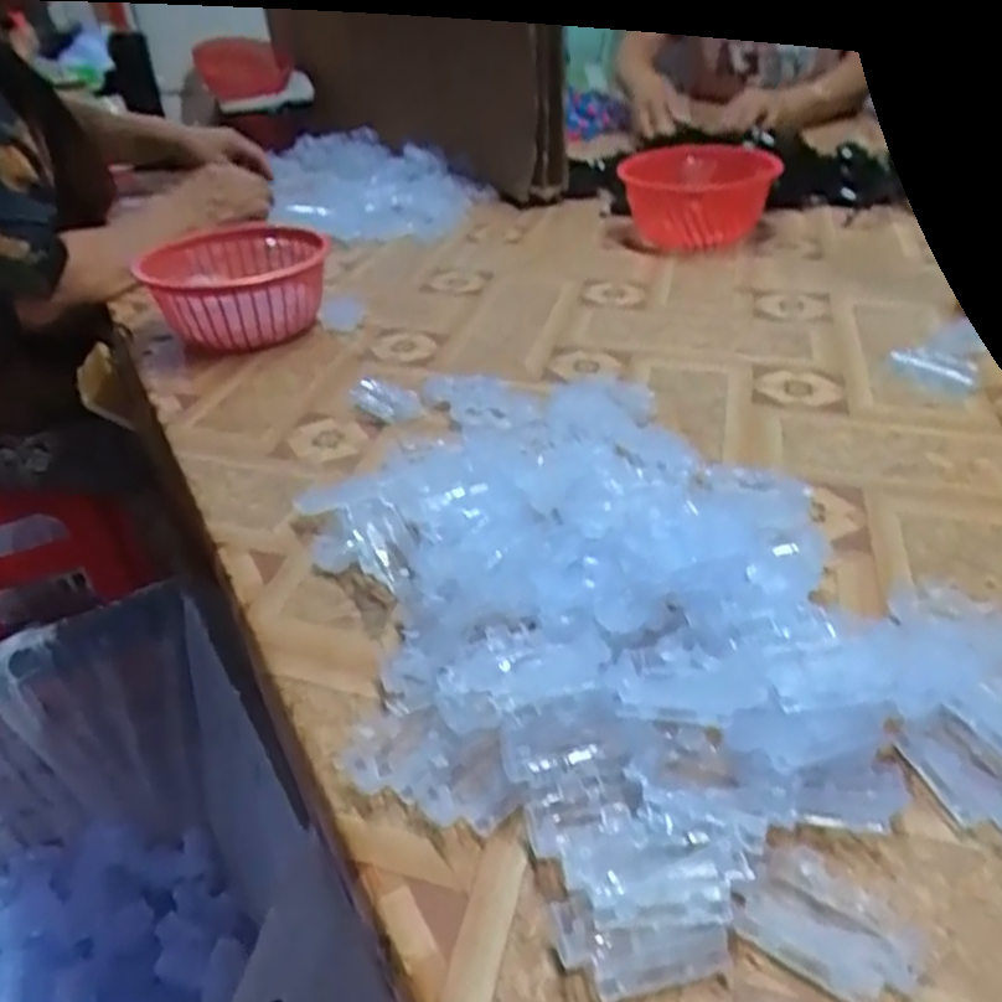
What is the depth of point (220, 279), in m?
0.81
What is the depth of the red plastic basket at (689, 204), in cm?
99.9
